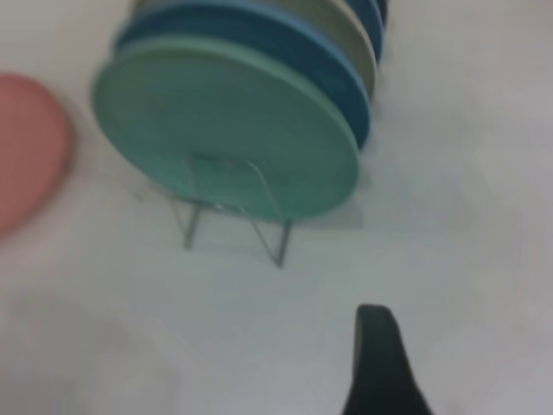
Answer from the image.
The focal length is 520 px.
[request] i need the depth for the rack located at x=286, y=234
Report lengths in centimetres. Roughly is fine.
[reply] around 45 centimetres
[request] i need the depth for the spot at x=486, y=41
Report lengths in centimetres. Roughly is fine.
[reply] around 52 centimetres
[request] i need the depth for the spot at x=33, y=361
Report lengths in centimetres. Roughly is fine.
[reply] around 43 centimetres
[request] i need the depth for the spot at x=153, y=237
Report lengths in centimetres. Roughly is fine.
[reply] around 47 centimetres
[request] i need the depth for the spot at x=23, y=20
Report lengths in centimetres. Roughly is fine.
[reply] around 60 centimetres
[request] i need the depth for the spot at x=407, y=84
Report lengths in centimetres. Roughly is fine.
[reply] around 51 centimetres
